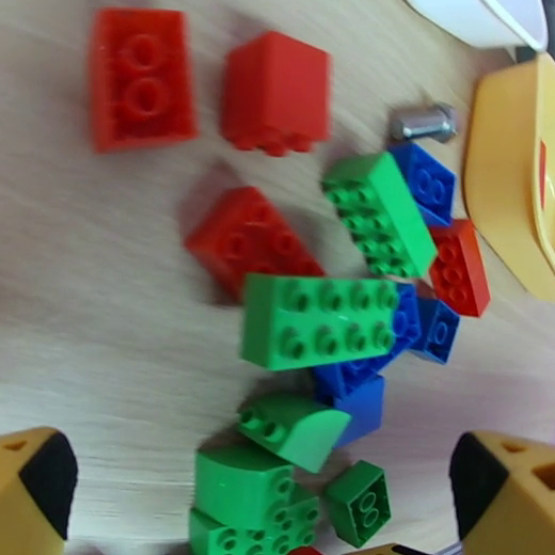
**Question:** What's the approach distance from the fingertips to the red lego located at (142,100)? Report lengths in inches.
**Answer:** 3.5 in

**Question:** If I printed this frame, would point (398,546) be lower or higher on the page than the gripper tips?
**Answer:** lower

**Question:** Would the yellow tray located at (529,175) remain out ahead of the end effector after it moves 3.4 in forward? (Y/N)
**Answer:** Y

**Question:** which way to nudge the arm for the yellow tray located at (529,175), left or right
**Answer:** right

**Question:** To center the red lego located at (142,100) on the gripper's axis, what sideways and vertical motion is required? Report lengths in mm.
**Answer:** left: 41 mm and up: 61 mm

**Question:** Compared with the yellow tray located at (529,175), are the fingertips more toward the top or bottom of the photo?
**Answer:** bottom

